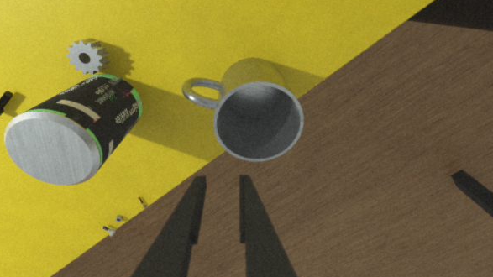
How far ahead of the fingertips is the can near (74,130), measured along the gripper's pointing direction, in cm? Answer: 7.6 centimeters ahead.
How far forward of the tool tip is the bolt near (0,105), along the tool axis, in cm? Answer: 17.4 centimeters forward.
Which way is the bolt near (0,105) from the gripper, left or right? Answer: Going by the photo, left.
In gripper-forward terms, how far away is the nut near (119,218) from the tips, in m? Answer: 0.175 meters ahead.
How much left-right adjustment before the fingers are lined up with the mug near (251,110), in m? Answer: It comes to 0.023 meters to the right.
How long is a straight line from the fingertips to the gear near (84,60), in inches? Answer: That's about 9.3 inches.
